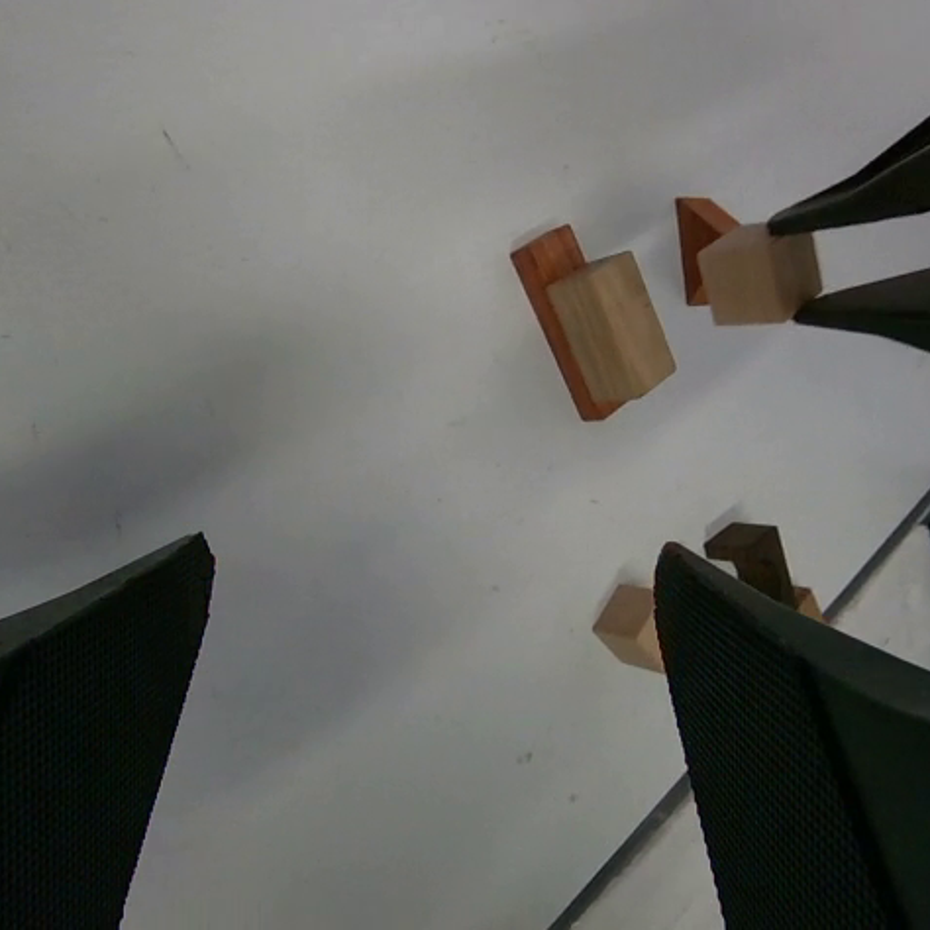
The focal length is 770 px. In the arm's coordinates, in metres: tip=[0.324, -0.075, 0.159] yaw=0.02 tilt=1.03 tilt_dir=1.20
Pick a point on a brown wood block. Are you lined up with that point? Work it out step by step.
Brown wood block: at (603, 303)
Spot straight below the gripper: (219, 521)
Offset right in the image ≈ 0.148 m
Offset up in the image ≈ 0.092 m
Image right, in the arm's axes = (cos(yaw), sin(yaw)) = (cos(0.02), sin(0.02)) = (1.000, 0.020)
Image up, in the arm's axes = (-sin(yaw), cos(yaw)) = (-0.020, 1.000)
Move = offset right × image right + offset up × image up = 0.148 × (1.000, 0.020) + 0.092 × (-0.020, 1.000) = (0.146, 0.095) m
New position = tip + move = (0.324, -0.075) + (0.146, 0.095) = (0.470, 0.020) m
Length of the move = √(0.146² + 0.095²) = 0.174 m
Lined up (within 0.02 m)? 0.174 ≥ 0.02, so no
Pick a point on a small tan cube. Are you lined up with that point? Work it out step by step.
Small tan cube: at (624, 626)
Spot straight below the gripper: (219, 521)
Offset right in the image ≈ 0.191 m
Offset up in the image ≈ -0.054 m
Image right, in the arm's axes = (cos(yaw), sin(yaw)) = (cos(0.02), sin(0.02)) = (1.000, 0.020)
Image up, in the arm's axes = (-sin(yaw), cos(yaw)) = (-0.020, 1.000)
Move = offset right × image right + offset up × image up = 0.191 × (1.000, 0.020) + (-0.054) × (-0.020, 1.000) = (0.192, -0.050) m
New position = tip + move = (0.324, -0.075) + (0.192, -0.050) = (0.516, -0.125) m
Length of the move = √(0.192² + (-0.050)²) = 0.198 m
Lined up (within 0.02 m)? 0.198 ≥ 0.02, so no
